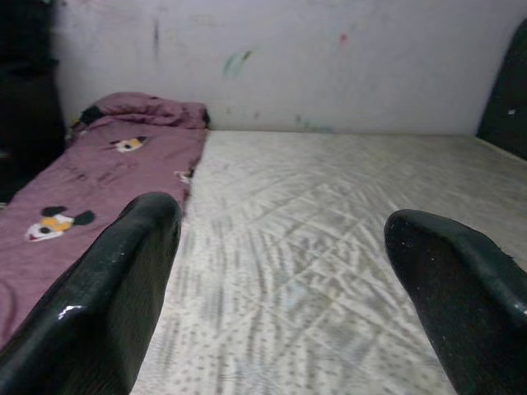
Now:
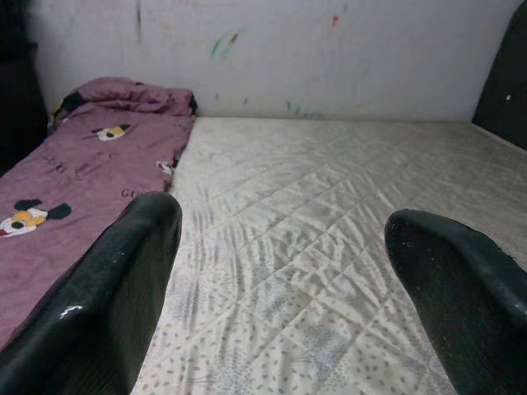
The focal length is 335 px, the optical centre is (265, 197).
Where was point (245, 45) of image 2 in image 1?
[257, 62]
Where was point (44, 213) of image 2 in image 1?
[70, 219]
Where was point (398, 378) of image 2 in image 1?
[420, 376]
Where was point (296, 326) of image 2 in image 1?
[318, 326]
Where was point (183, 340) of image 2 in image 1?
[210, 338]
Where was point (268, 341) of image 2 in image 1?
[293, 340]
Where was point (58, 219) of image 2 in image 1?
[83, 225]
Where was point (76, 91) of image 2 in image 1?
[94, 105]
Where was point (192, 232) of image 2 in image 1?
[212, 238]
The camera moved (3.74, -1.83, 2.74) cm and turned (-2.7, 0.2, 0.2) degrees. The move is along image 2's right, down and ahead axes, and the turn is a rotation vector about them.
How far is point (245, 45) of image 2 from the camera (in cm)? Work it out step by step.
In image 1: (257, 62)
Lens distortion: small
With the camera's turn undone = (257, 62) rotated by (2.7, -0.2, -0.2) degrees = (255, 43)
Disparity in x = 255 − 245 = 10 px
Pixels from centre = 255 − 265 = -10 px
Depth = (focal length × move right − pixels from centre × move ahead) / disparity = (335 × 3.74 − (-10) × 2.74) / 10 = (1252.9 − (-27.4)) / 10 = 1280.3 / 10 = 128.0 cm
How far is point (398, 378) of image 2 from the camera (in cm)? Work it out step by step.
In image 1: (420, 376)
Lens distortion: small
With the camera's turn undone = (420, 376) rotated by (2.7, -0.2, -0.2) degrees = (416, 355)
Disparity in y = 355 − 378 = -23 px
Pixels from centre = 355 − 197 = 158 px
Depth = (focal length × move down − pixels from centre × move ahead) / disparity = (335 × (-1.83) − 158 × 2.74) / (-23) = (-613.05 − 432.92) / (-23) = -1045.97 / (-23) = 45.5 cm
